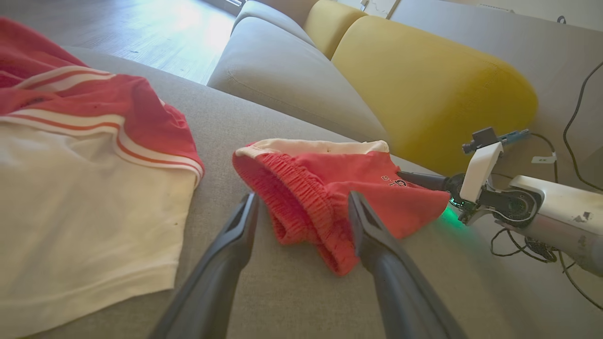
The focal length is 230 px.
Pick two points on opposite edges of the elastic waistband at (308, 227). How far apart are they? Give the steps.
True span ≈ 11.4 cm
Edge pixels: (264, 153), (337, 274)
Apparent span = √((337 - 264)² + (274 - 153)²) = 141 px
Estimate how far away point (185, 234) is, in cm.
15.9
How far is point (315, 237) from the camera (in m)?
0.173
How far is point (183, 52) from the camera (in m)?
1.395
